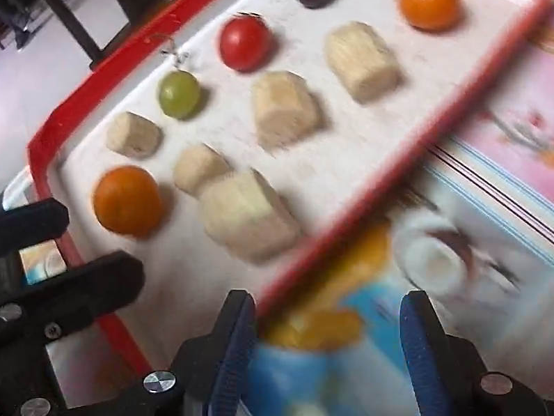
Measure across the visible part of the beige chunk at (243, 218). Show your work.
True size ≈ 3.0 cm
Opposite edges: (213, 239), (278, 196)
Size in the image = √((278 - 213)² + (239 - 196)²) = 78 px
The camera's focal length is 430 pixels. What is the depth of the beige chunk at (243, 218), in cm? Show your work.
Distance = focal length · true size / size in the image = 430 · 3.0 / 78 = 16.5 cm
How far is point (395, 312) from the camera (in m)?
0.157
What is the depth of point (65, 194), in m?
0.238
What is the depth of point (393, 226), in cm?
17.6
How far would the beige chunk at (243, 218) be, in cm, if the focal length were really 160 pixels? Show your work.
Distance = focal length · true size / size in the image = 160 · 3.0 / 78 = 6.2 cm
